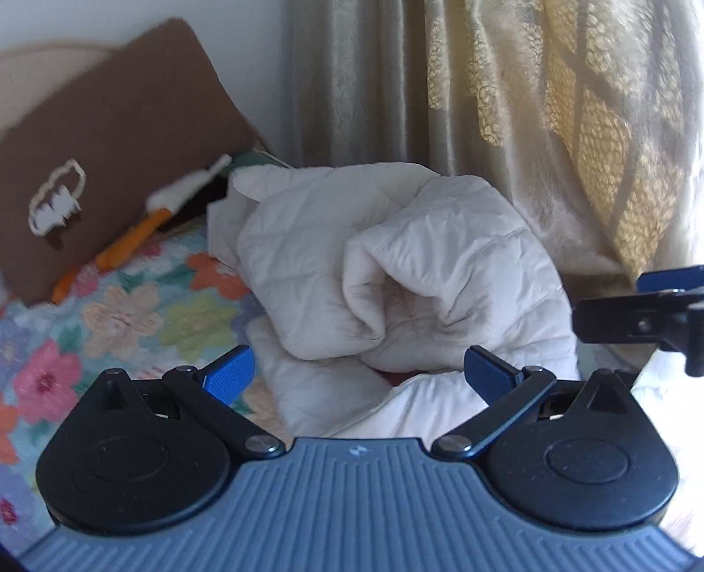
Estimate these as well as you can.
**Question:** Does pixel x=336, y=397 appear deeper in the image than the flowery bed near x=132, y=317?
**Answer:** No.

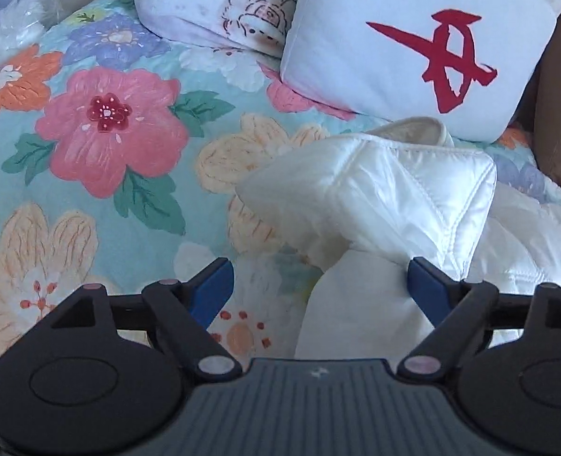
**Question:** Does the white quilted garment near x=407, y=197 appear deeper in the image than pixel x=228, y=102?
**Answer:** No.

